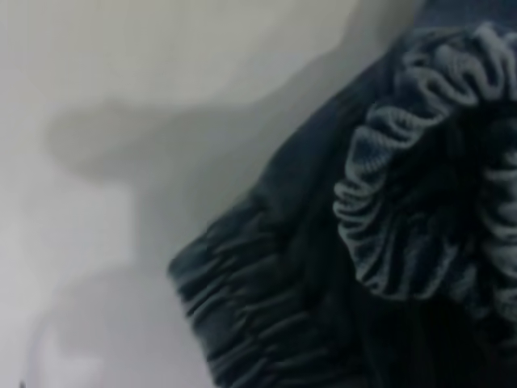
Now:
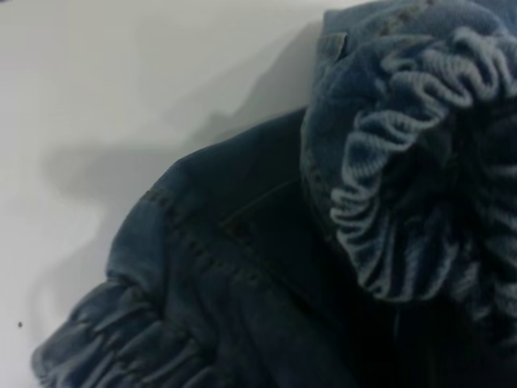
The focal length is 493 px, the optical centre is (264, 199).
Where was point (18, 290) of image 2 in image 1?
[13, 313]
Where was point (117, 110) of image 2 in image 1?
[185, 46]
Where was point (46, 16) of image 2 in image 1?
out of view
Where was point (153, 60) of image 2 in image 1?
out of view
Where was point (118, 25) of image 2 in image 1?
out of view
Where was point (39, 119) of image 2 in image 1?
[67, 50]
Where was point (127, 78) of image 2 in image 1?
out of view
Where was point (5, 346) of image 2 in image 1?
out of view
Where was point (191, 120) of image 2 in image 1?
[295, 70]
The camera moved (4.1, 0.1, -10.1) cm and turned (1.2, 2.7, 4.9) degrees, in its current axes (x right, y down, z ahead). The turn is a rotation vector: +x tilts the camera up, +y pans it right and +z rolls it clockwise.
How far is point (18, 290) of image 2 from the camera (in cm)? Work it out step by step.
Match in image 1: (13, 313)
Lens distortion: small
Without the rotation = (13, 313) rotated by (-1.2, -2.7, -4.9) degrees = (-7, 350)
Parallax in y = 350 - 290 = 60 px
Pixels from centre = 350 - 199 = 151 px
Depth = (focal length * move down - pixels from centre * move ahead) / parallax = (493 * 0.1 - 151 * (-10.1)) / 60 = (49.3 - (-1525.1)) / 60 = 1574.4 / 60 = 26.2 cm
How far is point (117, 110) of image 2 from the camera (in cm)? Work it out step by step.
Match in image 1: (185, 46)
Lens distortion: small
Without the rotation = (185, 46) rotated by (-1.2, -2.7, -4.9) degrees = (149, 64)
Parallax in y = 64 - 110 = -46 px
Pixels from centre = 64 - 199 = -135 px
Depth = (focal length * move down - pixels from centre * move ahead) / parallax = (493 * 0.1 - (-135) * (-10.1)) / (-46) = (49.3 - 1363.5) / (-46) = -1314.2 / (-46) = 28.6 cm
